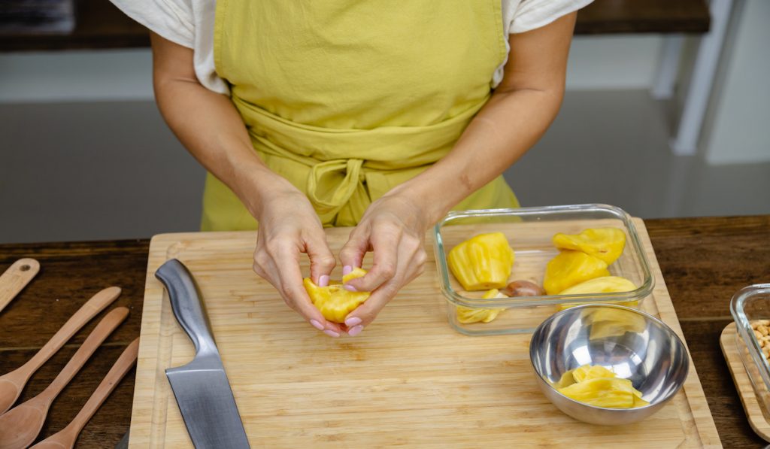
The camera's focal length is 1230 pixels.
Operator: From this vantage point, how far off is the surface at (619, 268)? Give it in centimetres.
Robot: 126
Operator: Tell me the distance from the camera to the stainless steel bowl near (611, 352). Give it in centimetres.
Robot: 115
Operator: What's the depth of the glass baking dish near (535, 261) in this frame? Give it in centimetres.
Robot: 128
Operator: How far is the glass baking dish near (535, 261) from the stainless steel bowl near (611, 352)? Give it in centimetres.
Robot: 16
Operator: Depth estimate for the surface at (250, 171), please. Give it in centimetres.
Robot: 128
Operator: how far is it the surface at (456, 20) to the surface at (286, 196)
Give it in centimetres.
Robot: 26
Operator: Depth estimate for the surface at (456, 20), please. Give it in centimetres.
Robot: 128
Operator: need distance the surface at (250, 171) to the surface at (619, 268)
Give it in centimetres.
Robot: 39
